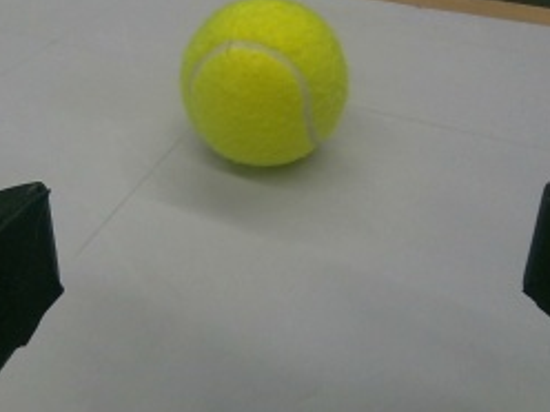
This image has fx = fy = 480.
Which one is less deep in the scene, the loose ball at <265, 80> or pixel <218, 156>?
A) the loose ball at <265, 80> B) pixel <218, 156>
A
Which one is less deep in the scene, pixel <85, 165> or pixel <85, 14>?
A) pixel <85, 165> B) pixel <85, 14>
A
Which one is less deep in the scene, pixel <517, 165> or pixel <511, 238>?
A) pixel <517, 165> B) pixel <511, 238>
B
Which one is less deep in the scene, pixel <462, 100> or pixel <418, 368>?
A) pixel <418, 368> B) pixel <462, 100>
A
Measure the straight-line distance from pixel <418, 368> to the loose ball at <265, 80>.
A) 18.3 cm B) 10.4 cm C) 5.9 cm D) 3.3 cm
B
